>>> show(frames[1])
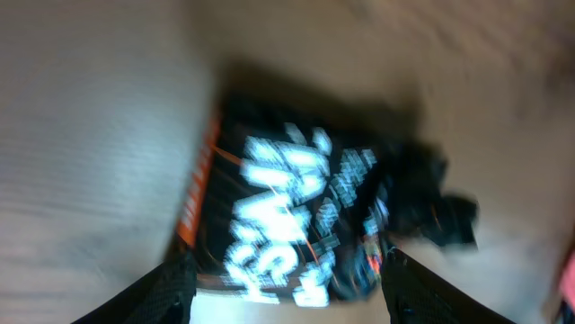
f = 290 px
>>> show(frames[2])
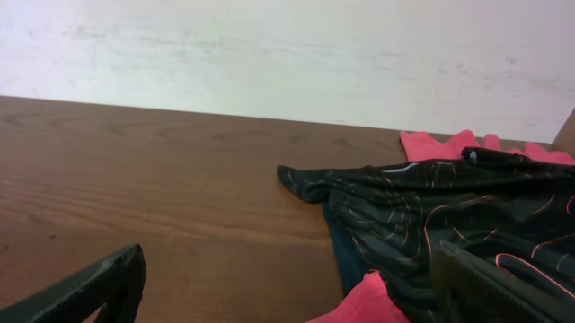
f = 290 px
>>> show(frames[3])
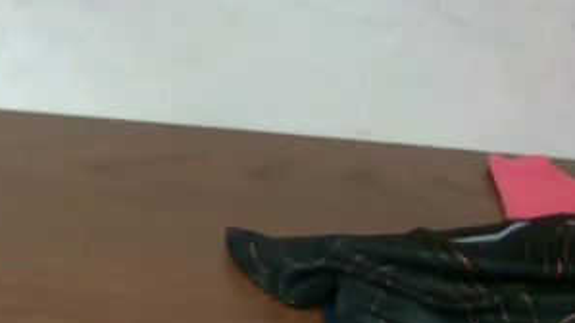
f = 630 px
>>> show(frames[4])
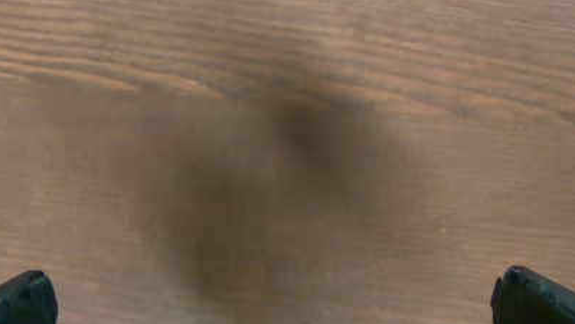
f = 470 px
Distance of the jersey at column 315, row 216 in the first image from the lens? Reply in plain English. The jersey at column 315, row 216 in the first image appears at a camera distance of 0.208 m.
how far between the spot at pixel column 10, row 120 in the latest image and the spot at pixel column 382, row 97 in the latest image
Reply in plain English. In the real scene, the spot at pixel column 10, row 120 in the latest image and the spot at pixel column 382, row 97 in the latest image are separated by 0.255 m, point to point.
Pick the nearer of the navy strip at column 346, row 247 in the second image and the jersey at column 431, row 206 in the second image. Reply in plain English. Of the navy strip at column 346, row 247 in the second image and the jersey at column 431, row 206 in the second image, the camera is closer to the navy strip.
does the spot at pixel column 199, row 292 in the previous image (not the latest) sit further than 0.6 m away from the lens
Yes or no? no
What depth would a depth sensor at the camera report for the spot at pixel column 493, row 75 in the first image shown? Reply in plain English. The z-distance from the camera to the spot at pixel column 493, row 75 in the first image shown is 0.276 m.
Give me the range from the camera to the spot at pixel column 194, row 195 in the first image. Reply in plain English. Relative to the camera, the spot at pixel column 194, row 195 in the first image sits at a depth of 0.207 m.
